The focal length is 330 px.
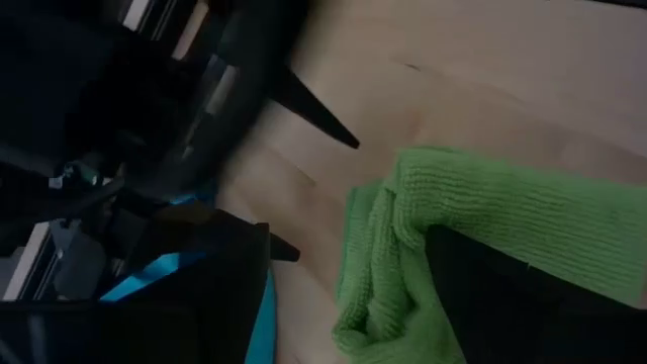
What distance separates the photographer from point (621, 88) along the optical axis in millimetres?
141

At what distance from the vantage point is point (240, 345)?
3.08 inches

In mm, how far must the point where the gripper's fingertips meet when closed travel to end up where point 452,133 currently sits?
102

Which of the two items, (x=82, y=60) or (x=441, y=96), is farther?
(x=441, y=96)

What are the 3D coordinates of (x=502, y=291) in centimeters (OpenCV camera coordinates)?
(3.8, 2.3, 7.0)

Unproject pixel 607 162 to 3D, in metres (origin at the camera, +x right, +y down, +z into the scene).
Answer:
(0.121, -0.010, 0.139)

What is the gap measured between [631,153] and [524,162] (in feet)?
0.127

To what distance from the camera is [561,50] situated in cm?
15.6

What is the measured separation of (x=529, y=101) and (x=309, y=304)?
16.8 cm

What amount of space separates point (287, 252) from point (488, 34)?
0.527 ft

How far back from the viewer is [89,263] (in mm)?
146

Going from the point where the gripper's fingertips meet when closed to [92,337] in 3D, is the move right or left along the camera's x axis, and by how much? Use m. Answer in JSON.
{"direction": "left", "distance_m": 0.035}

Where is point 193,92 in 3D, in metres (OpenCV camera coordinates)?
(-0.063, -0.044, 0.155)

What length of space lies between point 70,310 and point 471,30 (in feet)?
0.686

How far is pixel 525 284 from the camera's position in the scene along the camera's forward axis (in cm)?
6.6

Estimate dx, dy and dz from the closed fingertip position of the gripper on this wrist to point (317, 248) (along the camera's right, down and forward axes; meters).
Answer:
(-0.015, 0.022, 0.103)

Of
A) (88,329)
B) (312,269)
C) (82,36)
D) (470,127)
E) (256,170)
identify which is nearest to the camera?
(88,329)

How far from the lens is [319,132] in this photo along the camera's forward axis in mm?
228

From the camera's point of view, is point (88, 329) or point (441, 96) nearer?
point (88, 329)

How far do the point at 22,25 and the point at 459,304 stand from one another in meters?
0.143

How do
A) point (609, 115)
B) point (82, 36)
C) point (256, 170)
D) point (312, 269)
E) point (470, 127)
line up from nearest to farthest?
point (82, 36), point (609, 115), point (470, 127), point (312, 269), point (256, 170)

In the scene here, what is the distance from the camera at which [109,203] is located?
0.150 meters

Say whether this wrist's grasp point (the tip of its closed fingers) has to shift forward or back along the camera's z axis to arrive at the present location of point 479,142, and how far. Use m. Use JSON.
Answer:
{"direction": "forward", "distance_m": 0.060}

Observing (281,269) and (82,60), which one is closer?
(82,60)

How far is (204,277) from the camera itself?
0.066 metres

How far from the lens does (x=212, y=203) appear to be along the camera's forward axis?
0.278 m

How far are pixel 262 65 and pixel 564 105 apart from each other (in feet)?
0.466
